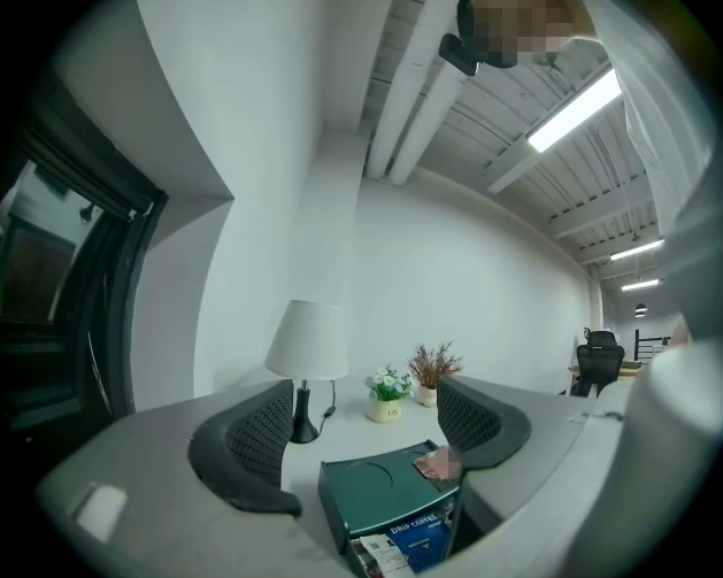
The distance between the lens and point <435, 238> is 1.409 m.
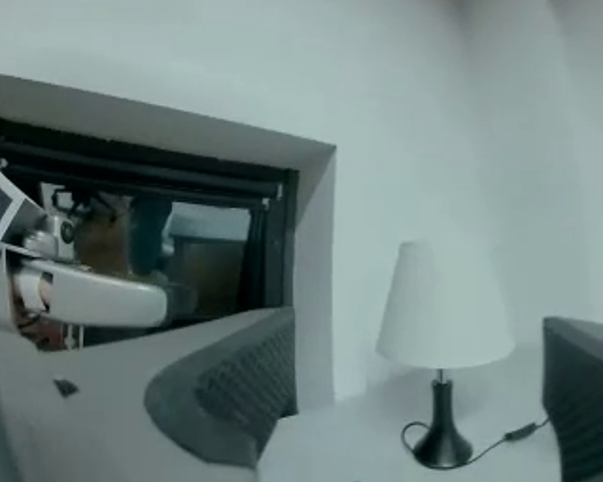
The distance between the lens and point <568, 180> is 0.549 m.
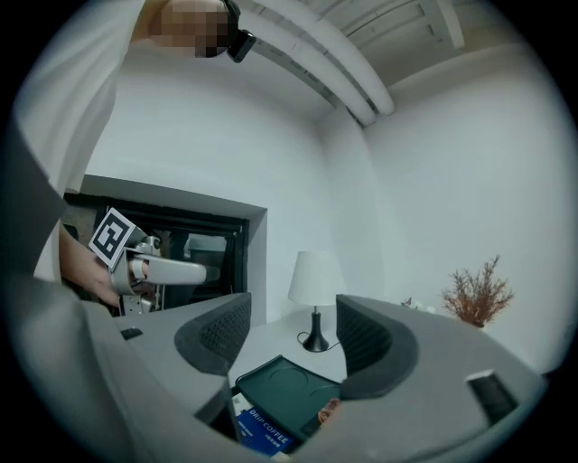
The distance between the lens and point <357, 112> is 0.951 m.
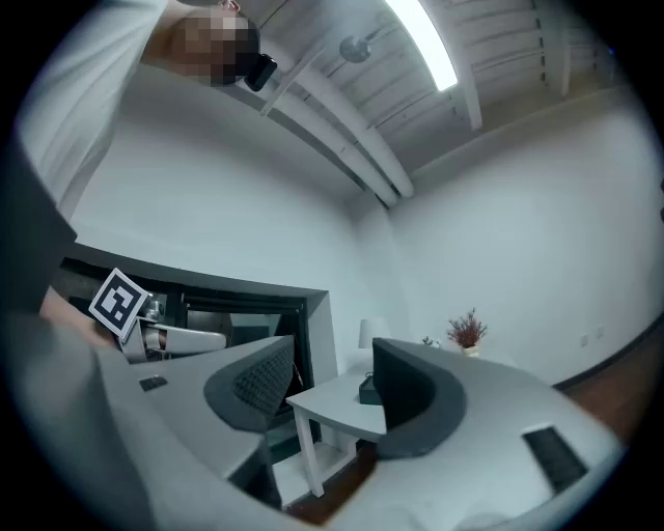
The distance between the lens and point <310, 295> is 1.210 m.
